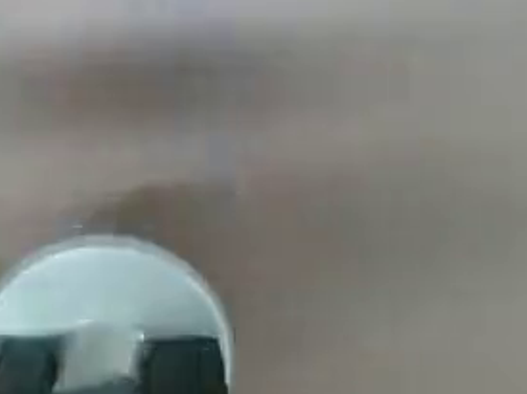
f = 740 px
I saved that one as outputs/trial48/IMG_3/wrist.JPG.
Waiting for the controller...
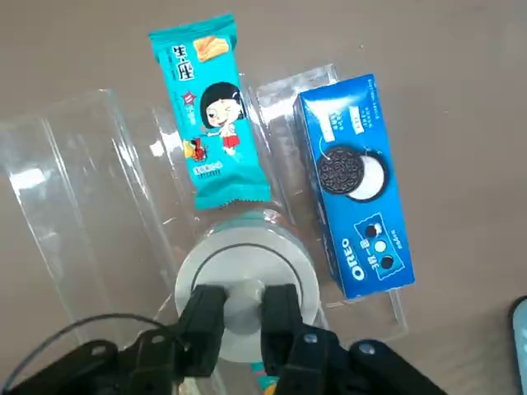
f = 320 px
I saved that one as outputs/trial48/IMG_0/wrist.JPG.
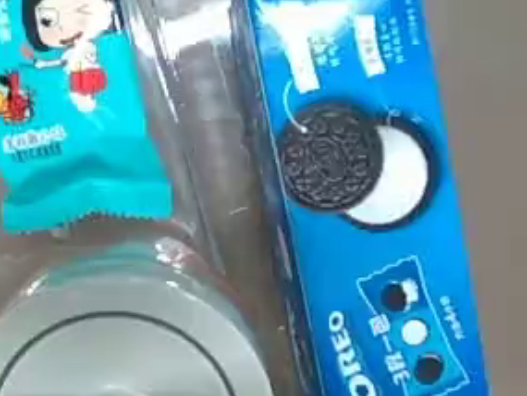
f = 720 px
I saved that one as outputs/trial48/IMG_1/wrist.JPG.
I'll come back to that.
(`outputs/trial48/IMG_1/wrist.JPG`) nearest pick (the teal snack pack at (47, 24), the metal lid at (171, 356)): The metal lid
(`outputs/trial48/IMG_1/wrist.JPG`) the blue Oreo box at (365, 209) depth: 26 centimeters
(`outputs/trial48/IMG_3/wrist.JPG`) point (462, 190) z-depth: 28 centimeters
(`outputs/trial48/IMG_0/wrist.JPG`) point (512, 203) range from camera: 35 centimeters
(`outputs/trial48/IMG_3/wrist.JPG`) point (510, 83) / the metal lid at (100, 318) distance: 18 centimeters
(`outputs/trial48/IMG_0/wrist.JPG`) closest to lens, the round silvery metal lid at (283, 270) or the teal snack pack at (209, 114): The round silvery metal lid
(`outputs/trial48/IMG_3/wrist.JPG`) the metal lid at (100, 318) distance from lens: 15 centimeters
